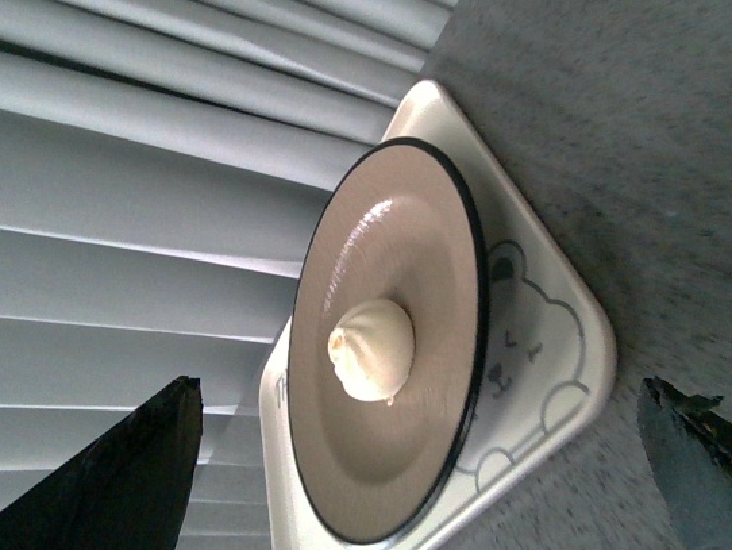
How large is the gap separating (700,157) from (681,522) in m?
0.15

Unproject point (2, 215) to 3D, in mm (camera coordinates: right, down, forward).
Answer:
(-275, -45, 401)

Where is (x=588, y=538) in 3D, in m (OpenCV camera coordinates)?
(0.086, 0.102, 0.208)

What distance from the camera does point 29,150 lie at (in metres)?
0.40

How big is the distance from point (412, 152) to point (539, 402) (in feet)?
0.45

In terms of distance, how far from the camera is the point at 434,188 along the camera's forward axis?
0.878 ft

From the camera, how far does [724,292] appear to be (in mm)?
178

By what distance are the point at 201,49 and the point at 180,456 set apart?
1.080 ft

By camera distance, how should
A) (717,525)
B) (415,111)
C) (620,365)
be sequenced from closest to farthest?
(717,525) → (620,365) → (415,111)

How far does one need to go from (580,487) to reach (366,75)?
30.2 centimetres

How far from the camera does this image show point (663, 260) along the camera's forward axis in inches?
7.84

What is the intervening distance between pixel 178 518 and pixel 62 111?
1.133 feet

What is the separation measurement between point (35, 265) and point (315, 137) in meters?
0.28

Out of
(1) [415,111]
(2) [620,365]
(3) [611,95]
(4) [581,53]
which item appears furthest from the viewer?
(1) [415,111]

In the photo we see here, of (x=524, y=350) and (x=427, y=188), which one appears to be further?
(x=427, y=188)

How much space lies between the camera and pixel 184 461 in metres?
0.10

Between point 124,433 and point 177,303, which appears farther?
point 177,303

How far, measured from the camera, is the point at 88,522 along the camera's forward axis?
2.71 inches

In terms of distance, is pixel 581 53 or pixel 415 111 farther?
pixel 415 111

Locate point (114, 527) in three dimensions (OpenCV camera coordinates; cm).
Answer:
(-3.5, 3.5, 7.5)

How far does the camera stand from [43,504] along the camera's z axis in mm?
67

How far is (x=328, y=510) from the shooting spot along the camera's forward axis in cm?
30.6

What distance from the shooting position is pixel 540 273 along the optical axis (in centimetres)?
24.9
